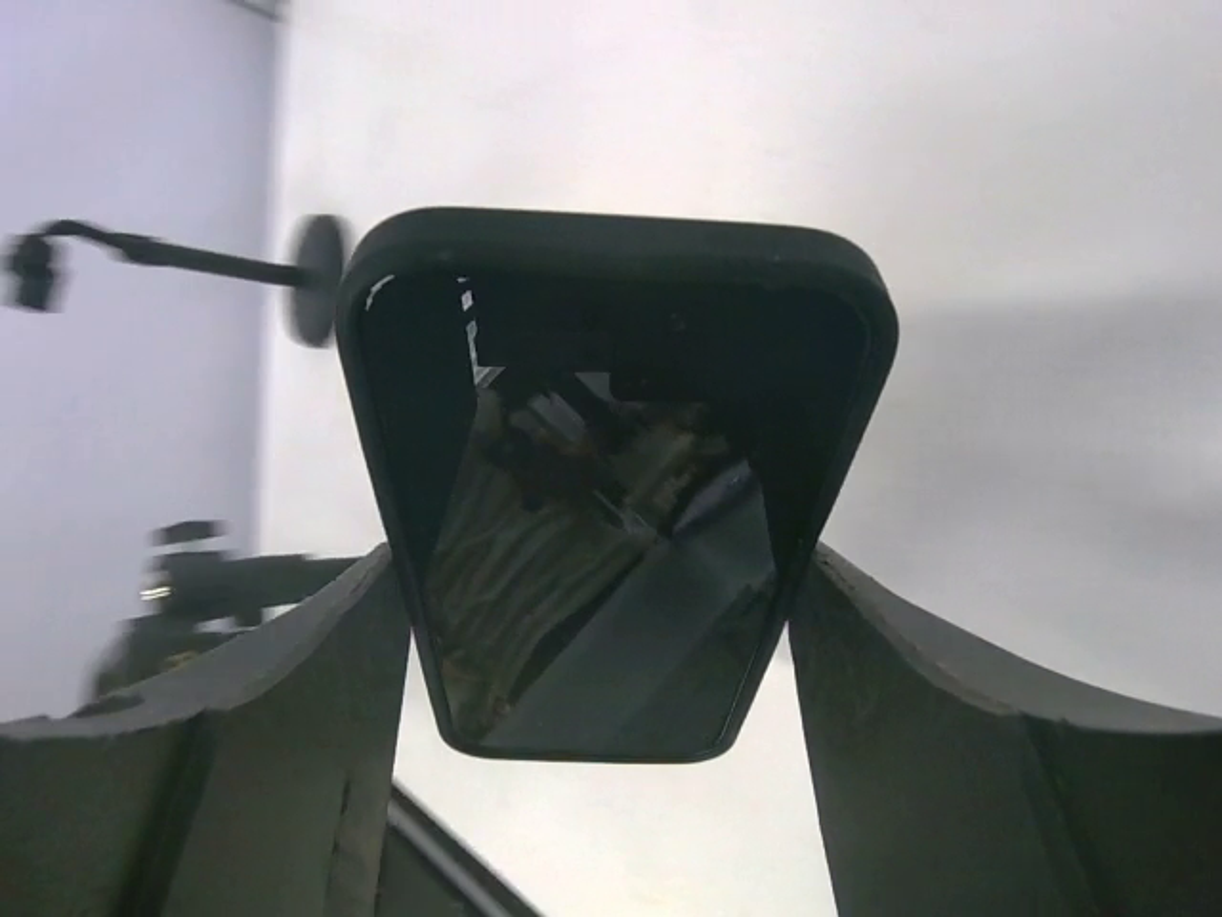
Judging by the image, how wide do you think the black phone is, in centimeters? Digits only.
7.4

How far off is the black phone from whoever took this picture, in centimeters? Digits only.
10.7

